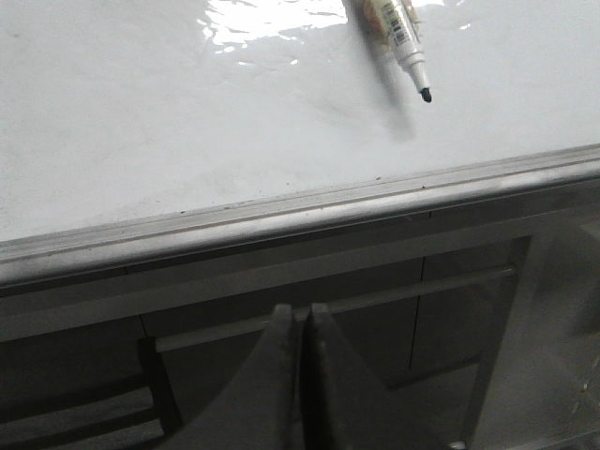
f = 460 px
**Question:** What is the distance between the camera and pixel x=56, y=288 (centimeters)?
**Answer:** 22 centimeters.

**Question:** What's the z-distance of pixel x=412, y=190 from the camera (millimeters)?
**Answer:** 258 millimeters.

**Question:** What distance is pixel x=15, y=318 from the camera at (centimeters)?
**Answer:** 23 centimeters.

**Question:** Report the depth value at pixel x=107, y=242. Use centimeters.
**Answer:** 23 centimeters.

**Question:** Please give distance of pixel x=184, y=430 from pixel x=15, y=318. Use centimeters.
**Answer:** 21 centimeters.

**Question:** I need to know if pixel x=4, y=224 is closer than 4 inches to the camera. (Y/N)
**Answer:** N.

